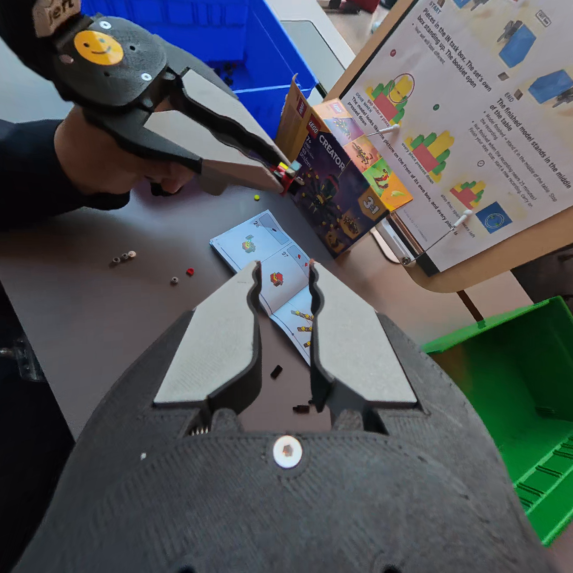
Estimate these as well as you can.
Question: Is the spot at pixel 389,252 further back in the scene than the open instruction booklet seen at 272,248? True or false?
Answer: true

